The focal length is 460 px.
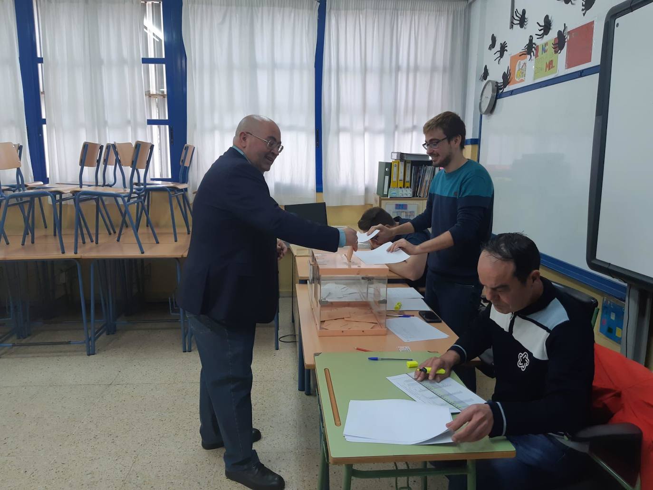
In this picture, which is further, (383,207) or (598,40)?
(383,207)

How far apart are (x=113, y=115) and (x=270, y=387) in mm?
2978

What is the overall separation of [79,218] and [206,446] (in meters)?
2.24

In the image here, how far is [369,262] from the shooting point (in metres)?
1.94

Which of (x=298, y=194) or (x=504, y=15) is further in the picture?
(x=298, y=194)

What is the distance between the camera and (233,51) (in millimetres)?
4258

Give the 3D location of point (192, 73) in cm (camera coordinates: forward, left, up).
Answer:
(425, 124, 159)

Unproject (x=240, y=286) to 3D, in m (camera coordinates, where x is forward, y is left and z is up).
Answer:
(1.79, 0.34, -0.16)

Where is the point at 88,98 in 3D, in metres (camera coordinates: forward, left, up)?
(4.18, 2.18, 1.34)

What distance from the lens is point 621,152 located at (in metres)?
1.91

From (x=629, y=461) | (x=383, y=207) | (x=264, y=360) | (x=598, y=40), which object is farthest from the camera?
(x=383, y=207)

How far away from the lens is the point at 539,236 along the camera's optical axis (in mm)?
2910

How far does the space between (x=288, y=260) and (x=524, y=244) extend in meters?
3.53

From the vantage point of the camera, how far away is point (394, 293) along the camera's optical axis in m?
2.34

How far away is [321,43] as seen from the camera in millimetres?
4391

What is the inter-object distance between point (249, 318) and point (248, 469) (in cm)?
69

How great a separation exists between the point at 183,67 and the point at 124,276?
205cm

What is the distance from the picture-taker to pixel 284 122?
4387 mm

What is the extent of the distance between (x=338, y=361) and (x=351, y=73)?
3.52m

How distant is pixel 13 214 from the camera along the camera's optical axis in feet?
14.1

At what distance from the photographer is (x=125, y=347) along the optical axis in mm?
3570

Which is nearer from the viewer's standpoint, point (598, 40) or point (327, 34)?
point (598, 40)

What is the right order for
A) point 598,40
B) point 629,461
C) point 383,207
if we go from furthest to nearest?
point 383,207 → point 598,40 → point 629,461
